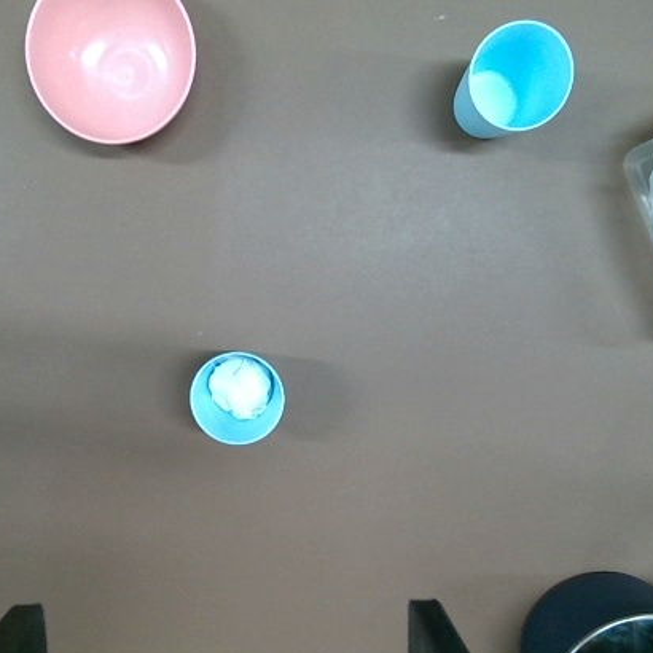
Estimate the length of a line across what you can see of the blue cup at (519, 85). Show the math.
True span ≈ 8.3 cm
Edges: (471, 61), (561, 106)
Span in pixels = √((561 − 471)² + (106 − 61)²) = 101 px
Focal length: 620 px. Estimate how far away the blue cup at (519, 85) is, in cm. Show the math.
Distance from the camera = focal length × true span ÷ span in pixels = 620 × 8.3 ÷ 101 = 51.0 cm
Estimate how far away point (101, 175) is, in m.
0.546
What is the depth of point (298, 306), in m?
0.564
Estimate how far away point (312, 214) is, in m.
0.547
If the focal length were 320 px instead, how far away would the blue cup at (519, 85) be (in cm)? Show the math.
Distance from the camera = focal length × true span ÷ span in pixels = 320 × 8.3 ÷ 101 = 26.3 cm
